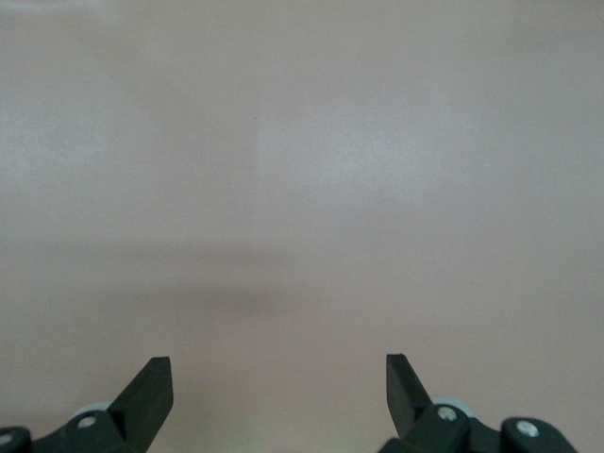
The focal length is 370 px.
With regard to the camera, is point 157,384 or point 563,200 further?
point 563,200

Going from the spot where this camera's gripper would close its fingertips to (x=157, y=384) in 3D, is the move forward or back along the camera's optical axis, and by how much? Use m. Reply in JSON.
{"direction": "back", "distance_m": 0.026}

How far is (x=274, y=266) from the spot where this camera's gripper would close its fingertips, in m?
0.519

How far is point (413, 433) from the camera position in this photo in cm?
9.7

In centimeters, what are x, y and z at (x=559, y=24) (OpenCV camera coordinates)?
(44.2, -35.4, 62.9)

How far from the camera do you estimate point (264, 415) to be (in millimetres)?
710

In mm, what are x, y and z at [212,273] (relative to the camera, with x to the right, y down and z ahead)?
(-171, 85, 684)

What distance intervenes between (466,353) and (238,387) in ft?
1.452

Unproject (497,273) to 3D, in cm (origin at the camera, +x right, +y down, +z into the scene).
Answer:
(35.9, 8.4, 67.3)

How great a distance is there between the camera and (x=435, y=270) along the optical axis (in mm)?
675

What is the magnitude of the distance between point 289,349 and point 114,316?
0.341 metres

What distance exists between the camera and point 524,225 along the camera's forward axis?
2.177 feet

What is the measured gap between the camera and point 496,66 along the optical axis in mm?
637

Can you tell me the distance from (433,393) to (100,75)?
0.858 meters

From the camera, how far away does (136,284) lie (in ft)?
2.259

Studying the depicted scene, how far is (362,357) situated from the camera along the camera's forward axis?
2.278ft

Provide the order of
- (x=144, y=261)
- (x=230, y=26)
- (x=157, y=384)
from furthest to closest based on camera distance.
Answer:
(x=144, y=261)
(x=230, y=26)
(x=157, y=384)

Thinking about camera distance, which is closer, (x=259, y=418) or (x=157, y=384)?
(x=157, y=384)

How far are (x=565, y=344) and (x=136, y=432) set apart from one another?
0.805m

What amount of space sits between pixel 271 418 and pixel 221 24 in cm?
74.1

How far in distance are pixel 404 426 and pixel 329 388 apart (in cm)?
61.5

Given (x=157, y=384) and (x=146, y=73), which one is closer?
(x=157, y=384)

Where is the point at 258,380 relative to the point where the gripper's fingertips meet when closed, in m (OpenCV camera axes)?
(-0.078, 0.235, 0.539)

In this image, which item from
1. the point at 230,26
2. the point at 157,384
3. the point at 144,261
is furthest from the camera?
the point at 144,261

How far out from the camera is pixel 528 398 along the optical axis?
0.696 metres

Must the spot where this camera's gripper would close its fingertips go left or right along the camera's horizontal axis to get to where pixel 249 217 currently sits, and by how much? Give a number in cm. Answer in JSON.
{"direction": "left", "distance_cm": 9.0}

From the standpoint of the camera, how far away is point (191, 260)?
682mm
